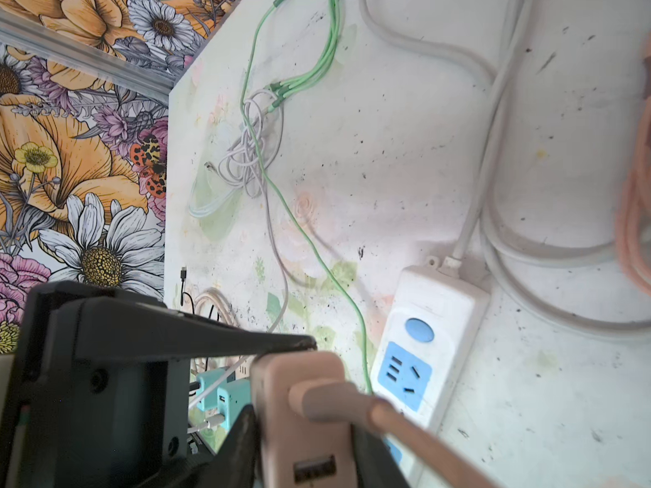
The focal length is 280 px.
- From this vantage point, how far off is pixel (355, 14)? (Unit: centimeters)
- 28.6 centimeters
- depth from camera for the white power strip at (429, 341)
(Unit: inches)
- 7.4 inches
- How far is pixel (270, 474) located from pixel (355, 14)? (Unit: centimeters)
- 34.5 centimeters
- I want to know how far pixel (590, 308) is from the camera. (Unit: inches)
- 6.3 inches
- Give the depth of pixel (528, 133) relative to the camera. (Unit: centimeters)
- 18.5 centimeters
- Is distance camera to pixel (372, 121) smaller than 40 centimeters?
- Yes
